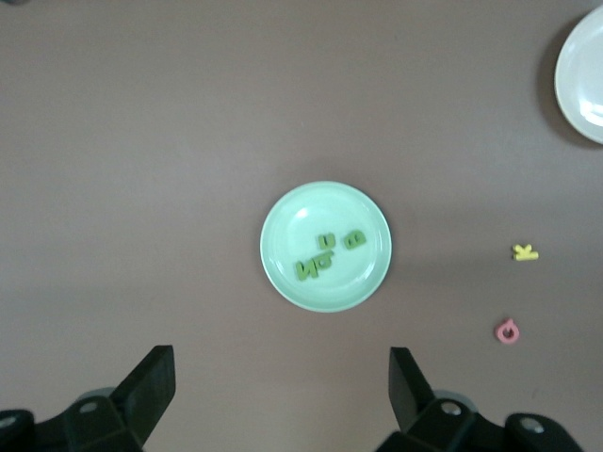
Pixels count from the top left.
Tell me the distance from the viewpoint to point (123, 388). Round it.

It's about 12 centimeters away.

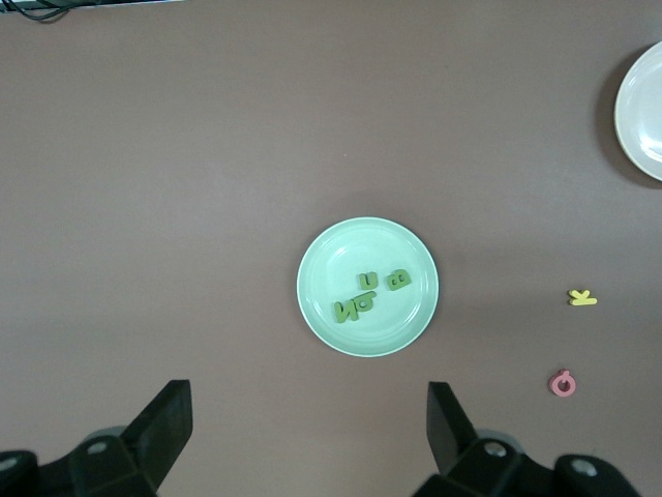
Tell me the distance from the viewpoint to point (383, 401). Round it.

It's about 61 centimeters away.

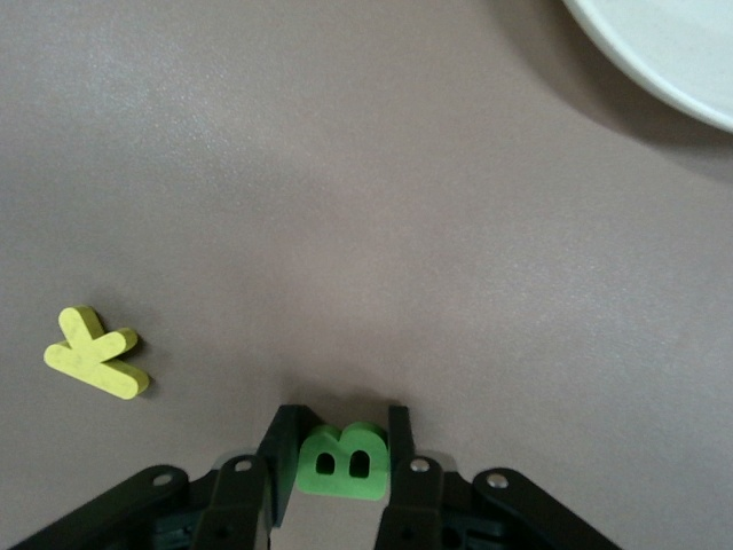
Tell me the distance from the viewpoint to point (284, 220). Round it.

It's about 15 centimeters away.

